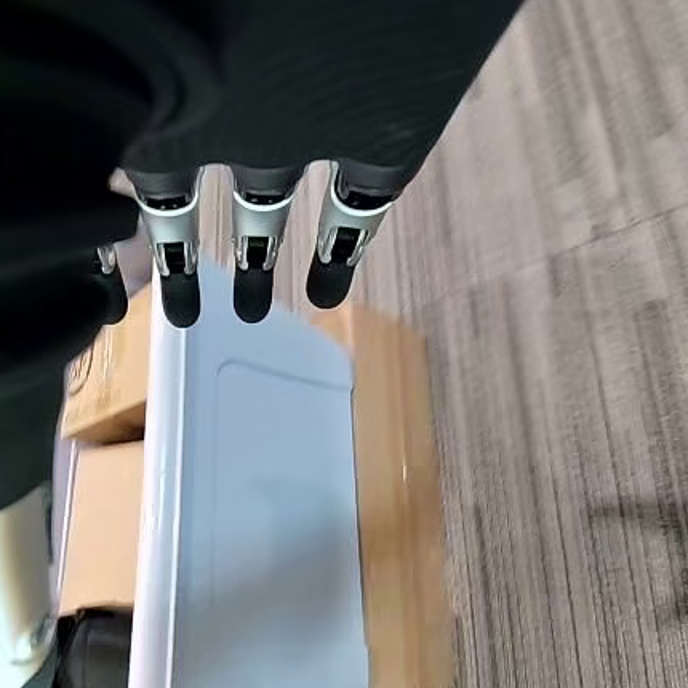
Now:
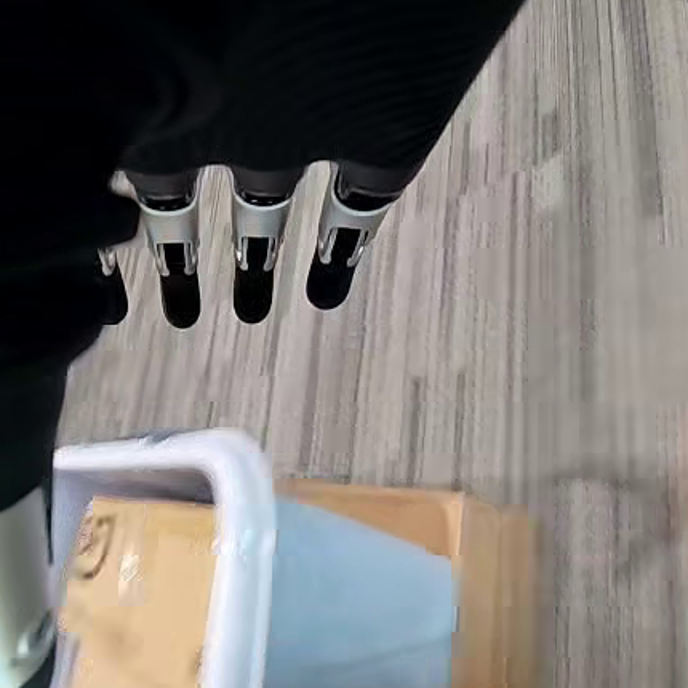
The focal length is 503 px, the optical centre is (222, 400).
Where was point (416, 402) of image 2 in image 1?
hidden
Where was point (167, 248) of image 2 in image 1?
on the gripper
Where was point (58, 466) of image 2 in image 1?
hidden
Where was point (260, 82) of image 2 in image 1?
on the gripper
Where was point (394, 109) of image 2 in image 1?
on the gripper
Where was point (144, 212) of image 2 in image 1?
on the gripper
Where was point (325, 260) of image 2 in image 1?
on the gripper
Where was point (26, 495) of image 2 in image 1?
on the gripper
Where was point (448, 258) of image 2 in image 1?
hidden
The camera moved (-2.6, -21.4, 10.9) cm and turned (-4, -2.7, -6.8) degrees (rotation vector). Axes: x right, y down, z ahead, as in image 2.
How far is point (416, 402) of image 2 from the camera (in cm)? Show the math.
Match in image 1: hidden, so can't triangulate
Depth ~ 62.9 cm
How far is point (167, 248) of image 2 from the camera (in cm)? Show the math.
Match in image 1: it moves with the camera, so can't triangulate
Depth ~ 15.3 cm
